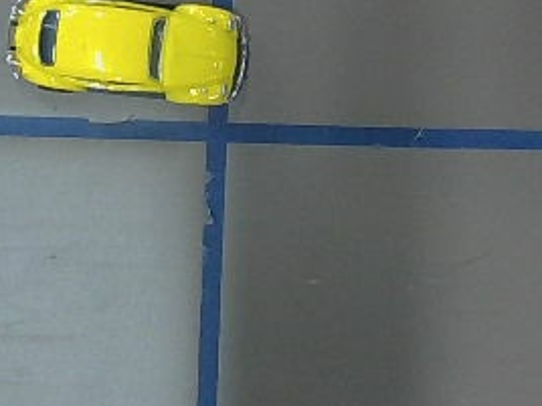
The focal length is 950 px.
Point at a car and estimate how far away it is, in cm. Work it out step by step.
Position in the image: (73, 41)
Edge pixels: (8, 34), (245, 59)
Size in pixels = √((245 - 8)² + (59 - 34)²) = 238 px
Actual size ≈ 11.2 cm
Depth = focal length × actual size / size in pixels = 950 × 11.2 / 238 = 44.7 cm
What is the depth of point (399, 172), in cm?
47.4
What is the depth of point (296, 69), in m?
0.468
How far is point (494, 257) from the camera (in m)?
0.481
